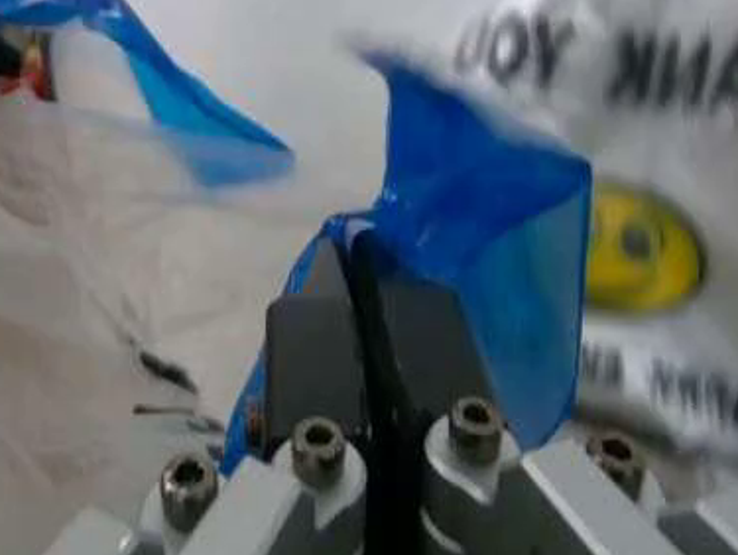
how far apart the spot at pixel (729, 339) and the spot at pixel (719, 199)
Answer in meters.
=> 0.060
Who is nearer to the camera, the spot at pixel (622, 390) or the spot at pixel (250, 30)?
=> spot at pixel (622, 390)
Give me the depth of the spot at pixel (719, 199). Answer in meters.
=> 0.389
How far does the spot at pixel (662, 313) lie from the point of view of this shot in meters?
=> 0.410
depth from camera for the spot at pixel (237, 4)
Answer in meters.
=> 0.625
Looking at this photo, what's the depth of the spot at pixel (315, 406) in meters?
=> 0.096
